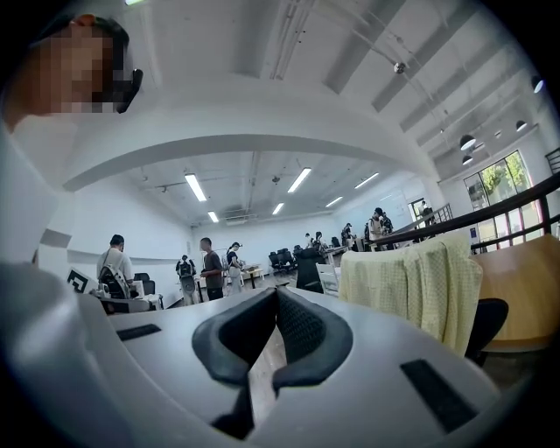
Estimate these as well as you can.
From the viewpoint, the spot at x=302, y=229 is farther than the spot at x=325, y=150 by approximately 5.0 m.
Seen from the camera, the spot at x=313, y=266 lies at a depth of 2.0 m.
The depth of the spot at x=312, y=215 is 6.6 m.
Looking through the camera, the spot at x=258, y=229 is about 6.0 m away.
Comparing how far the spot at x=260, y=248 and the spot at x=361, y=124 are from the camera, the farther is the spot at x=260, y=248.
A straight line from the spot at x=302, y=229 to the spot at x=260, y=248 would be 2.2 m long.
The distance separating the spot at x=325, y=150 and the spot at x=312, y=215 is roughly 5.3 m.
